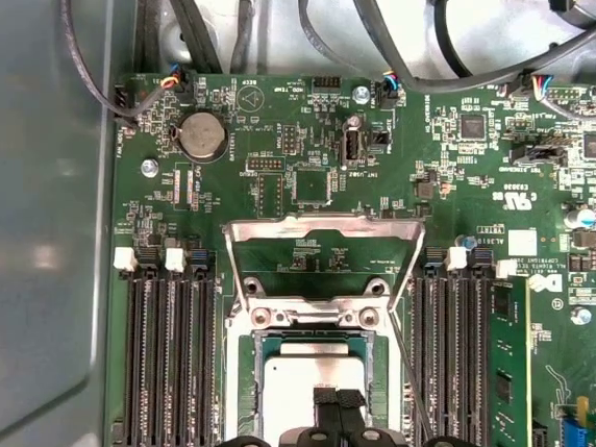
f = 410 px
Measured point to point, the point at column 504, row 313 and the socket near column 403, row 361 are 0.05 meters apart.
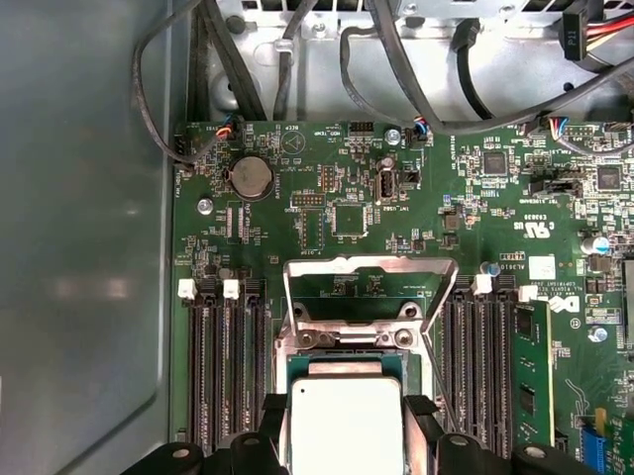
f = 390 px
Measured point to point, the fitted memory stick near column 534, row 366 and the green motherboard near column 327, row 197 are 0.12 meters apart.
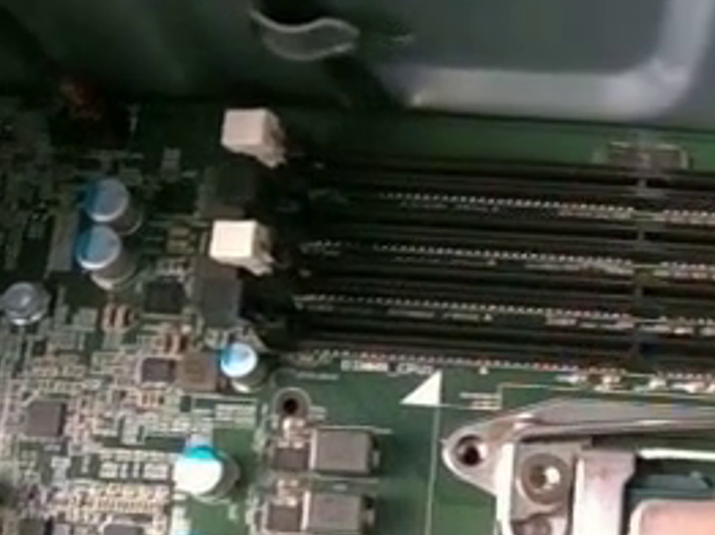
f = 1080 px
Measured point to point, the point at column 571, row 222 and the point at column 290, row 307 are 0.05 meters apart.
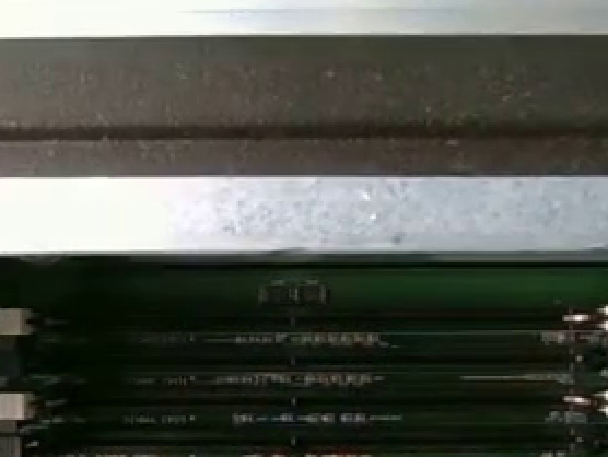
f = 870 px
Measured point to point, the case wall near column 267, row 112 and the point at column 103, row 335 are 0.16 meters apart.
